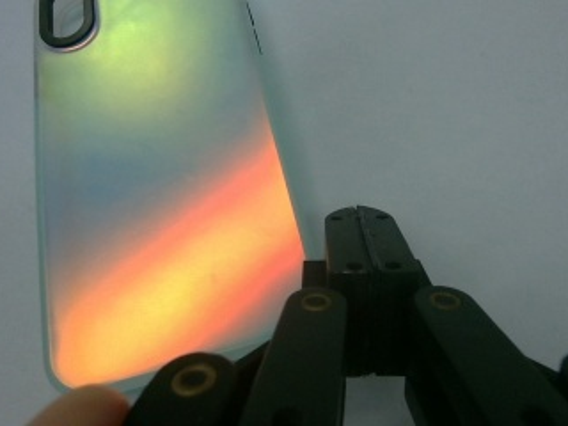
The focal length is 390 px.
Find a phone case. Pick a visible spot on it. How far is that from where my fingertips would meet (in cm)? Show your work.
Where the fingertips would meet: pixel (357, 238), depth ≈ 11.4 cm
Phone case: pixel (171, 252), depth ≈ 11.7 cm
Ahead = object depth - fingertip depth = 11.7 - 11.4 = 0.3 cm
Right of the fingertips ≈ -5.6 cm
Down from the fingertips ≈ 0.5 cm
Straight-line distance = √(ahead² + right² + down²) = √(0.3² + (-5.6)² + 0.5²) = 5.6 cm
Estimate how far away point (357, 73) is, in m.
0.14
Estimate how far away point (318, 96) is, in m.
0.13
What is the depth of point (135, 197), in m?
0.12
